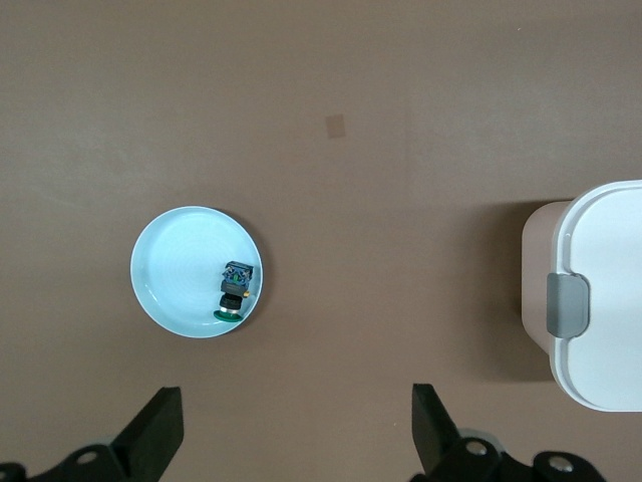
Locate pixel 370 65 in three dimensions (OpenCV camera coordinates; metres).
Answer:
(0.061, -0.235, 0.506)

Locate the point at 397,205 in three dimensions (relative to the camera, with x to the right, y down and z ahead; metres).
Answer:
(0.100, -0.054, 0.527)

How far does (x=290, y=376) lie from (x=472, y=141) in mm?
413

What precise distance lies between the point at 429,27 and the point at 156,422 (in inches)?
21.16

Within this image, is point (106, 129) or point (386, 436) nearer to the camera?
point (106, 129)

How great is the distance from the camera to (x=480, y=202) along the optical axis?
0.52 metres

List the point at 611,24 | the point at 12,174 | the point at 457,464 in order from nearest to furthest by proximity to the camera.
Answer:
the point at 457,464 < the point at 611,24 < the point at 12,174

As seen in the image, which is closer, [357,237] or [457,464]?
[457,464]

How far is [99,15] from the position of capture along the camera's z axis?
1.684 ft

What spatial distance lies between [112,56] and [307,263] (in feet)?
1.26

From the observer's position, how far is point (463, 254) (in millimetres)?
532

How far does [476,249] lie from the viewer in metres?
0.53

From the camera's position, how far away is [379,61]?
50.5 centimetres

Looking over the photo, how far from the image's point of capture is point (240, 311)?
0.54 meters

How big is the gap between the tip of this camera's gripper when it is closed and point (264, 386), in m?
0.43

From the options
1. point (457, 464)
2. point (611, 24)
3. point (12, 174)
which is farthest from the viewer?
point (12, 174)

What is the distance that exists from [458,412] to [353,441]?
16.0cm

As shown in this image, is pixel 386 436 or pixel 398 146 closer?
pixel 398 146

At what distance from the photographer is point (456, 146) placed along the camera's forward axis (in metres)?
0.51

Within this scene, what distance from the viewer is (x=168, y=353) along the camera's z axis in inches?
22.36

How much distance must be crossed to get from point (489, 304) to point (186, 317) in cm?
42.8

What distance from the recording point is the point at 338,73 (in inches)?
20.05

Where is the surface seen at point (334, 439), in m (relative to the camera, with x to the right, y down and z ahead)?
(0.015, 0.287, 0.573)

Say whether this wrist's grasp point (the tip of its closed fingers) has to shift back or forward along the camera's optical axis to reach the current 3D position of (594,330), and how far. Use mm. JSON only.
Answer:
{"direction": "forward", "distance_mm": 220}

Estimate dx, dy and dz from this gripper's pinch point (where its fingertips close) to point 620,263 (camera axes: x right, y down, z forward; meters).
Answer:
(0.299, -0.044, 0.212)

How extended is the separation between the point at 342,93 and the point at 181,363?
44.4cm

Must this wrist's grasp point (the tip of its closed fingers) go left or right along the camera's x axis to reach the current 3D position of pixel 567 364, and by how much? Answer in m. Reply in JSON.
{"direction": "right", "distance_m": 0.257}
